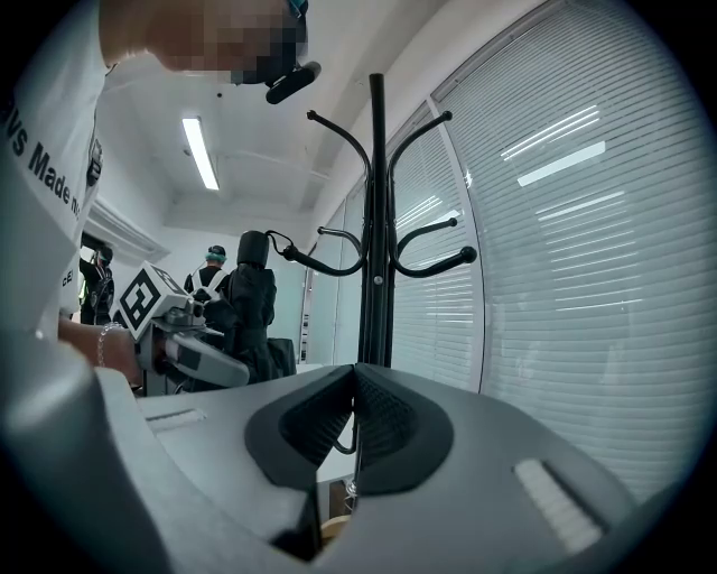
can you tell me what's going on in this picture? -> it's a fisheye view from a grey gripper with black jaws, in a bright white room with blinds along the right side. a black coat rack stands in the middle, and a person on the left wearing a white top and headgear is leaning in next to a second gripper with a black and white marker cube. a couple of other people are in the background.
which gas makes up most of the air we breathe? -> nitrogen
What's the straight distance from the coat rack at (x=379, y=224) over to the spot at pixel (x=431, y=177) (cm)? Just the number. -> 66.5
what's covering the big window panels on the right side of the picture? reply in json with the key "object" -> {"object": "white horizontal blinds"}
